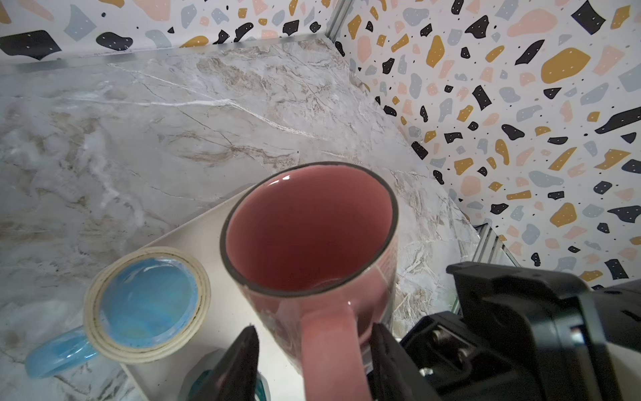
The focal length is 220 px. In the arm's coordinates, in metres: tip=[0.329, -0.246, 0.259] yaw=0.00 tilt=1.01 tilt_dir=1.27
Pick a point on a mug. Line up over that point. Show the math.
Mug: pixel (148, 297)
Spot straight below the gripper: (314, 341)
Gap right in the image ≈ -0.086 m
Gap up in the image ≈ 0.029 m
Image right, in the arm's axes = (cos(yaw), sin(yaw)) = (cos(0.00), sin(0.00)) = (1.000, 0.000)
Image up, in the arm's axes = (-sin(yaw), cos(yaw)) = (0.000, 1.000)
Move = gap right * image right + gap up * image up = -0.086 * (1.000, 0.000) + 0.029 * (0.000, 1.000) = (-0.086, 0.029) m
Target = tip + move = (0.329, -0.246) + (-0.086, 0.029) = (0.243, -0.217) m
Distance to move = sqrt((-0.086)^2 + 0.029^2) = 0.091 m
Lined up before moving (within 0.02 m)? 0.091 >= 0.02, so no
